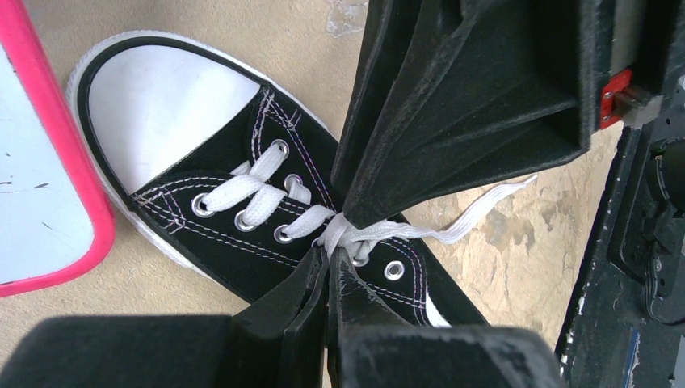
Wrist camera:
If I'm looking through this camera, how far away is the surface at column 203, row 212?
133 millimeters.
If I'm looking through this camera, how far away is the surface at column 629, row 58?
86 millimeters.
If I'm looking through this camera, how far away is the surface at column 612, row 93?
92 millimeters.
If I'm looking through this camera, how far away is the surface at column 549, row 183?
262 millimeters.
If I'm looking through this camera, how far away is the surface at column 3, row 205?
94 millimeters.
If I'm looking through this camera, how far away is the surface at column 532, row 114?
93 millimeters.
